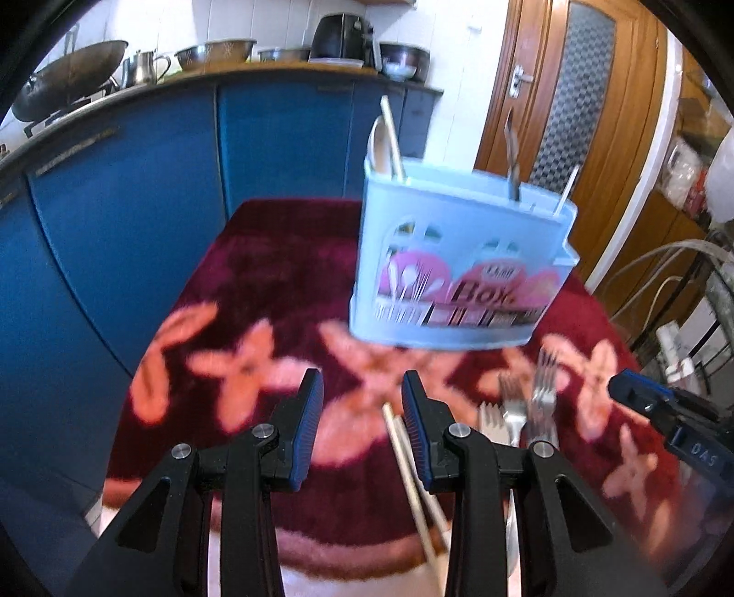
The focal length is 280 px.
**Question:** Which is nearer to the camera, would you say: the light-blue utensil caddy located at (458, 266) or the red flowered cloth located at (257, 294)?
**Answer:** light-blue utensil caddy

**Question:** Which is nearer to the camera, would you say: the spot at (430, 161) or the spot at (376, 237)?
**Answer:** spot at (376, 237)

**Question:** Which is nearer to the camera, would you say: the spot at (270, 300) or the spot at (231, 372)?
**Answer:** spot at (231, 372)

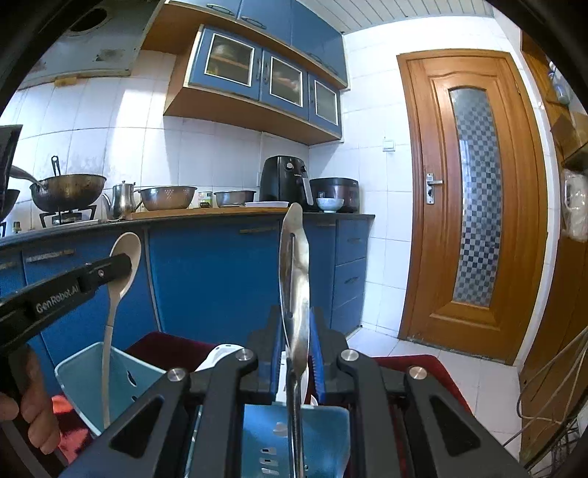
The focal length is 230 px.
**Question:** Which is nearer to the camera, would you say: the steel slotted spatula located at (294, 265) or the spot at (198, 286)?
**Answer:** steel slotted spatula located at (294, 265)

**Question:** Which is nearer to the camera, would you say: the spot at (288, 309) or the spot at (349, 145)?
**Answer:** spot at (288, 309)

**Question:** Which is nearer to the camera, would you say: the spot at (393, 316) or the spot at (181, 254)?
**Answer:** spot at (181, 254)

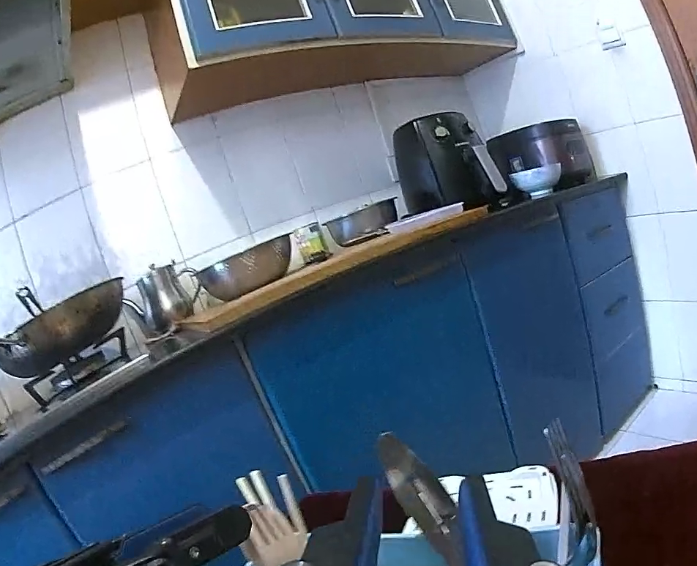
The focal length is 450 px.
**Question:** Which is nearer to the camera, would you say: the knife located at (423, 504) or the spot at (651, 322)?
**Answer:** knife located at (423, 504)

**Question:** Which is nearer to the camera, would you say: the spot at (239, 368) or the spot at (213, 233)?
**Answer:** spot at (239, 368)

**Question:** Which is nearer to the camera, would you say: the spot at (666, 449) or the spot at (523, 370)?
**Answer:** spot at (666, 449)

